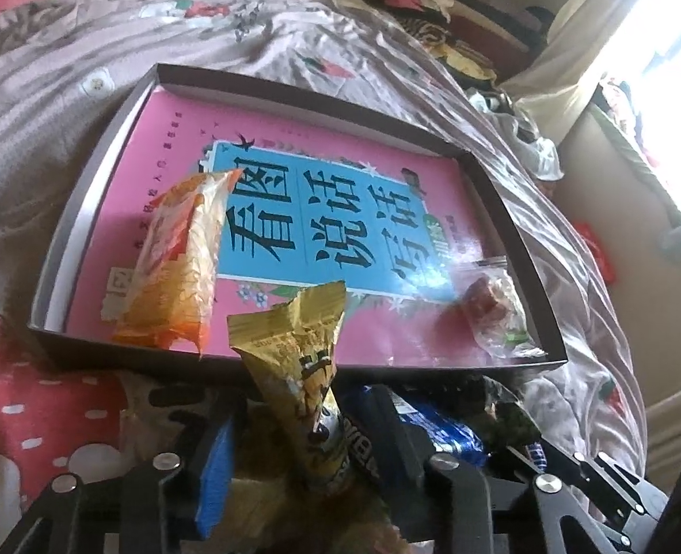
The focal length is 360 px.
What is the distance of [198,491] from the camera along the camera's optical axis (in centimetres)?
6.3

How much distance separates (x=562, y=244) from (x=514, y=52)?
159.1cm

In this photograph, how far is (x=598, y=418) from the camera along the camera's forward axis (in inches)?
9.98

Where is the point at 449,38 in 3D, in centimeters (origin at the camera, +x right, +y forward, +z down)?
(51.7, 130.5, -108.6)

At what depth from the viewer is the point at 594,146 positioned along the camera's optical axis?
4.350 ft

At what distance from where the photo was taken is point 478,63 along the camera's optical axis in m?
1.390

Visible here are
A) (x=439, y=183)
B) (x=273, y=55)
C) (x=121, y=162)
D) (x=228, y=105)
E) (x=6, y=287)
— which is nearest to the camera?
(x=6, y=287)

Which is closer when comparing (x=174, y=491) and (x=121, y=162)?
(x=174, y=491)

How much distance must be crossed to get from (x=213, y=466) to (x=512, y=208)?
1.265 feet

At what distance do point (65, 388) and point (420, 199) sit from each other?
0.900 ft

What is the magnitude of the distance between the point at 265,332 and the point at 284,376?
0.013 meters

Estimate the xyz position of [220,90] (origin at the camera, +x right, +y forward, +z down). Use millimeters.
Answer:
(-92, 245, -151)

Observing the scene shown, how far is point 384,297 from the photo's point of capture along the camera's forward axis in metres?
0.206

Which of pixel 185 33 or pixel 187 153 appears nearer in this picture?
pixel 187 153

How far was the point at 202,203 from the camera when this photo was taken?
0.135 m

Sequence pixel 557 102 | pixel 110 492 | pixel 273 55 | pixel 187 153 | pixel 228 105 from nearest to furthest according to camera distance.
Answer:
pixel 110 492
pixel 187 153
pixel 228 105
pixel 273 55
pixel 557 102

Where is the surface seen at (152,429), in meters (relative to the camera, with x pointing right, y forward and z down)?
(-0.071, 0.112, 0.057)

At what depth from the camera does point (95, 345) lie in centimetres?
9.9

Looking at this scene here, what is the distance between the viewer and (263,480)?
104mm

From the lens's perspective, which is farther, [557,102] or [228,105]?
[557,102]

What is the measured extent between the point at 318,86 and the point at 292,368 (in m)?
0.367

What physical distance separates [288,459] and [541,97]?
1.823 m

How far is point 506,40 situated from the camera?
1.320 meters
